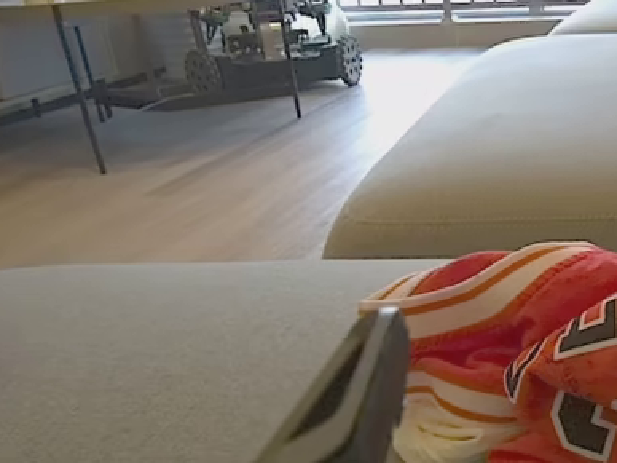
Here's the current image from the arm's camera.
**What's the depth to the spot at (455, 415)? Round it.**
32 centimeters from the camera.

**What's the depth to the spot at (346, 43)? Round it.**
345 centimeters from the camera.

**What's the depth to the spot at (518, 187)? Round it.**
79 centimeters from the camera.

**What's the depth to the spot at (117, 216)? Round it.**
212 centimeters from the camera.

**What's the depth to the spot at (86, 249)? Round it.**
193 centimeters from the camera.

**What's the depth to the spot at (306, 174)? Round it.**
224 centimeters from the camera.

